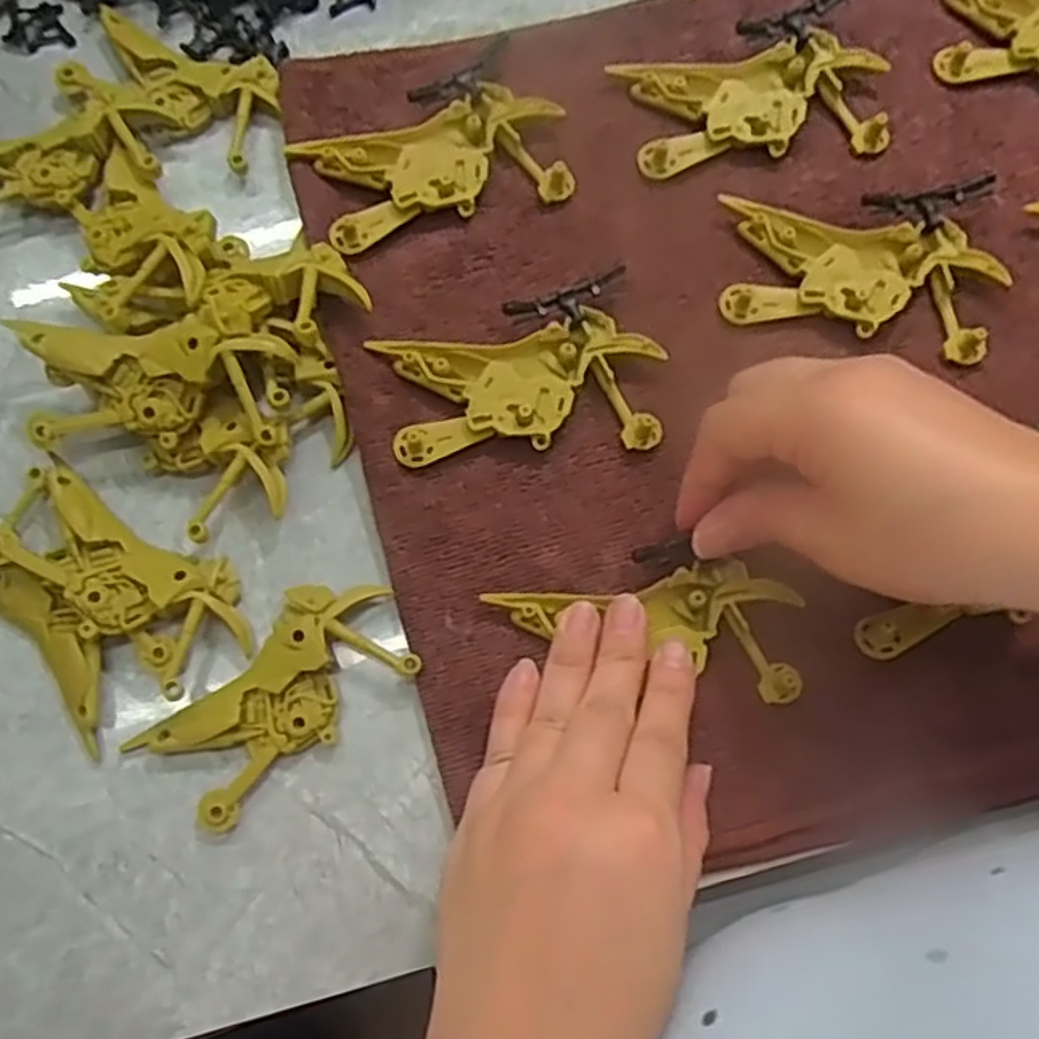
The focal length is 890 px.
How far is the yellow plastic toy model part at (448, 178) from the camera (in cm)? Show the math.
Endpoints: (317, 173), (563, 109)
Real span ≈ 10.1 cm
Span in the image = sqrt((563 - 317)^2 + (173 - 109)^2) = 254 px
Depth = focal length * real span / span in the image = 890 * 10.1 / 254 = 35.4 cm
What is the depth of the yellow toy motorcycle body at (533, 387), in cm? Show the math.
Endpoints: (397, 375), (666, 353)
Real span ≈ 10.1 cm
Span in the image = sqrt((666 - 397)^2 + (375 - 353)^2) = 270 px
Depth = focal length * real span / span in the image = 890 * 10.1 / 270 = 33.3 cm
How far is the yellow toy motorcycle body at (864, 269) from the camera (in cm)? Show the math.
Endpoints: (736, 232), (1011, 280)
Real span ≈ 10.7 cm
Span in the image = sqrt((1011 - 736)^2 + (280 - 232)^2) = 279 px
Depth = focal length * real span / span in the image = 890 * 10.7 / 279 = 34.1 cm
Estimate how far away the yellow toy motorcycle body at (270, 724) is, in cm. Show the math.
Endpoints: (122, 750), (390, 589)
Real span ≈ 11.0 cm
Span in the image = sqrt((390 - 122)^2 + (750 - 589)^2) = 313 px
Depth = focal length * real span / span in the image = 890 * 11.0 / 313 = 31.3 cm
